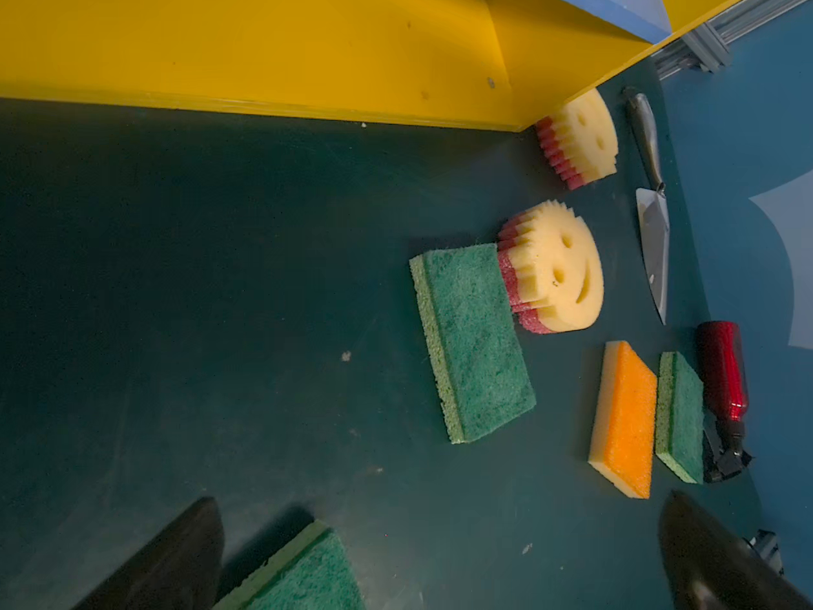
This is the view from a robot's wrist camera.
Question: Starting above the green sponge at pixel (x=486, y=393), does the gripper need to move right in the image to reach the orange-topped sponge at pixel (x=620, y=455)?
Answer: Yes

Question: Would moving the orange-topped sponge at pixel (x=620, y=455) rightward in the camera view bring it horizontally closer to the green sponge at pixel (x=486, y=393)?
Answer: No

